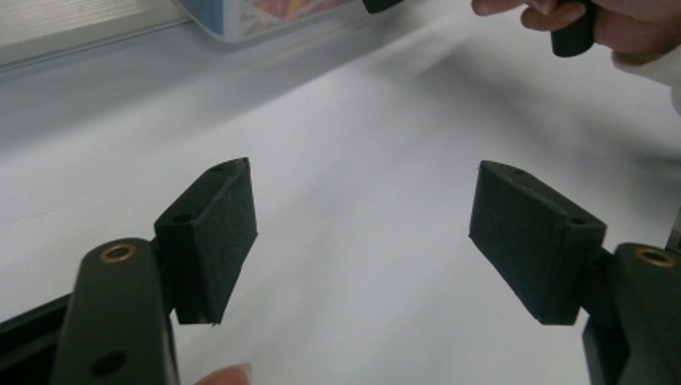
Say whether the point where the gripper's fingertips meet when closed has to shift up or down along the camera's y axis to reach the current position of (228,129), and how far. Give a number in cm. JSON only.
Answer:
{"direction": "up", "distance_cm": 2.9}

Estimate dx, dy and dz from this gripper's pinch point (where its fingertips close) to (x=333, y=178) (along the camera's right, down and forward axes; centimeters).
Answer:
(-0.9, -0.3, 8.0)

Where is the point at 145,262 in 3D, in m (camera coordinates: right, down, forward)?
(-0.038, 0.013, 0.067)

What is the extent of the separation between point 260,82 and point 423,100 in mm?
109

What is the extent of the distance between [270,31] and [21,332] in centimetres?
21.2

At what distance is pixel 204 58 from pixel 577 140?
0.901ft

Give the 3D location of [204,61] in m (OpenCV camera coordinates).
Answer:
(-0.079, -0.076, 0.202)

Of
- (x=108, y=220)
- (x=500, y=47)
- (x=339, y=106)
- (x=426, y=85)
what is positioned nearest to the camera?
(x=108, y=220)

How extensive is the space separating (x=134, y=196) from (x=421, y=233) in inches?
5.50

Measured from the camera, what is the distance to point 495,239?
0.099 m

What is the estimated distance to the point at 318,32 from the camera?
0.795ft

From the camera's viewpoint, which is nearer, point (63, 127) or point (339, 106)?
point (63, 127)

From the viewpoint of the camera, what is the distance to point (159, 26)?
8.10 inches

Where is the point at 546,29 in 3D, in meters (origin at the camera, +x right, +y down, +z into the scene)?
(0.134, -0.107, 0.225)

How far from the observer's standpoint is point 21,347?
0.198 feet

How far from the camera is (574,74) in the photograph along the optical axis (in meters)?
0.317

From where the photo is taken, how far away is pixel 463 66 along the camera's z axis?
0.272m

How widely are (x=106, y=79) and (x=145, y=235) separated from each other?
0.091 meters

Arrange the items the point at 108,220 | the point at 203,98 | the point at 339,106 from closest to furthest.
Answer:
the point at 108,220, the point at 203,98, the point at 339,106

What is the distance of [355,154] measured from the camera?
20.0cm

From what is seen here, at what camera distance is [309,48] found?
0.232 m

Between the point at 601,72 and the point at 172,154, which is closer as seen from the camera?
the point at 172,154

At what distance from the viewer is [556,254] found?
77mm

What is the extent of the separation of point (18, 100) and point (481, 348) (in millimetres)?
245

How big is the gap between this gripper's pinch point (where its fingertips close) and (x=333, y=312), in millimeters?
73

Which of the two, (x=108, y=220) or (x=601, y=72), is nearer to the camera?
(x=108, y=220)

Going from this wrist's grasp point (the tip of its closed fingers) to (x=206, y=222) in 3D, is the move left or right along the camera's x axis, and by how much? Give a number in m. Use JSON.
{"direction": "left", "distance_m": 0.033}
